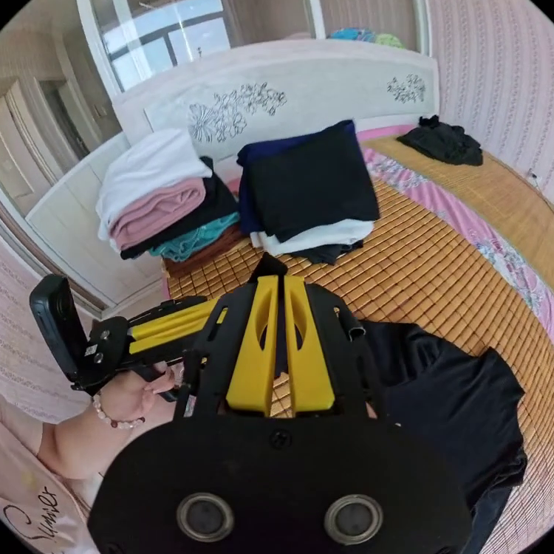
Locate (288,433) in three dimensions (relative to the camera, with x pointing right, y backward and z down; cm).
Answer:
(0.3, -4.6, 4.1)

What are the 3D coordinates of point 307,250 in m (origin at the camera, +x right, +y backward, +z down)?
(0.079, -0.530, -0.070)

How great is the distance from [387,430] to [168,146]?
0.704m

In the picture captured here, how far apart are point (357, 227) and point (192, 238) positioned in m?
0.415

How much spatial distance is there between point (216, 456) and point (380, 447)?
43 mm

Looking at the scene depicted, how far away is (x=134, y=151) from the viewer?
47.6 cm

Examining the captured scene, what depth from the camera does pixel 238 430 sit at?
0.046 metres

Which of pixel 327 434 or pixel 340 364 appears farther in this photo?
pixel 340 364

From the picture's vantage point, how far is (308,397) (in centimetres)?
6.0

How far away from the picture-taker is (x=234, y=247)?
0.582 metres

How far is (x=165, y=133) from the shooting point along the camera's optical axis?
48.9 cm

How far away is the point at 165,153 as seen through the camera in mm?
475

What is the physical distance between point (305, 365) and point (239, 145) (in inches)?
43.66

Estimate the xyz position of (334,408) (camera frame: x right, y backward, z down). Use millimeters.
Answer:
(19, -58, 43)

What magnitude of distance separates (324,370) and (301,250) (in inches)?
18.77

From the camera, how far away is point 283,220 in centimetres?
46.6

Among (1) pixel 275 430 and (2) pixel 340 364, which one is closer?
(1) pixel 275 430

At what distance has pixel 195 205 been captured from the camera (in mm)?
446

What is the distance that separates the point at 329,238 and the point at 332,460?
49.4 centimetres

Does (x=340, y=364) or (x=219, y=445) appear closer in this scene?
(x=219, y=445)

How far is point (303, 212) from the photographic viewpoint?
1.526 feet
